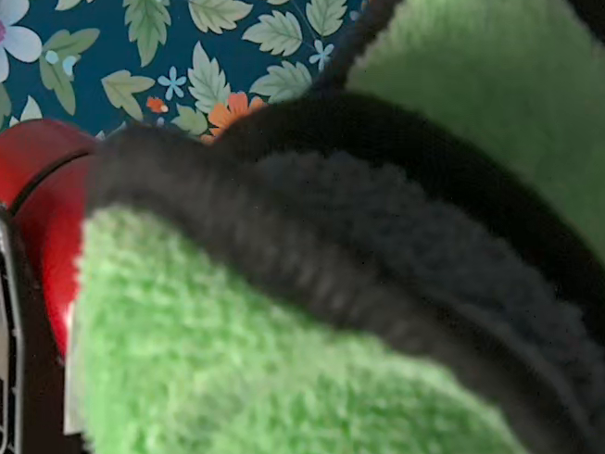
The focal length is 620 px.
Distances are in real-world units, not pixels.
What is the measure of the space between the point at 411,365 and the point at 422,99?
38 millimetres

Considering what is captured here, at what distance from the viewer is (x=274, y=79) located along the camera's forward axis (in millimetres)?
725

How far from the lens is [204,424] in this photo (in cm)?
6.1

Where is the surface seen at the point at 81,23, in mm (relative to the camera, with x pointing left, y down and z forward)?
(220, -186, 627)

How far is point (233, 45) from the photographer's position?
0.698 metres

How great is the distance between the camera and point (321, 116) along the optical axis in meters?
0.076

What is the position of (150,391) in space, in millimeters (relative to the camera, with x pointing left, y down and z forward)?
(16, 16, 62)

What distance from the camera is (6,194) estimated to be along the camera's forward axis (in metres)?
0.179

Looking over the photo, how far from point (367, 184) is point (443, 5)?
28 millimetres

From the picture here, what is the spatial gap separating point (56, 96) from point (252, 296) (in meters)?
0.627

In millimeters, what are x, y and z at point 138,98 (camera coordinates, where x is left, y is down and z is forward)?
(173, -123, 660)

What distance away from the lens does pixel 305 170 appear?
0.234 feet

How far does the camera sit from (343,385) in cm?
5.6

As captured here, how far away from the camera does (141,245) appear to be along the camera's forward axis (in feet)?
0.206

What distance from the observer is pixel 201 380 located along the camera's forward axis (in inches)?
2.39

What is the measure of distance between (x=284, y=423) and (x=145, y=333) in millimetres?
17
